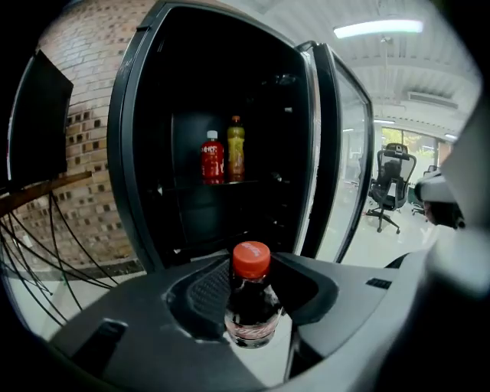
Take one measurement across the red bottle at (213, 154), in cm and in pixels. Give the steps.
Real size ≈ 6.2 cm
Endpoints: (201, 154), (223, 154)
Size in pixels = 223 - 201 = 22 px
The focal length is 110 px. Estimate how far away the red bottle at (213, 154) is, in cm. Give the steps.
Depth = focal length × real size / size in pixels = 110 × 6.2 / 22 = 31.0 cm
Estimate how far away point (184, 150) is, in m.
0.381
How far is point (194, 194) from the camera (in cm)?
45.0
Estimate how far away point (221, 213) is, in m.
0.532
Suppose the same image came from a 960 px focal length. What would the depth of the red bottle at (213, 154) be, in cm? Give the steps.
Depth = focal length × real size / size in pixels = 960 × 6.2 / 22 = 270.5 cm
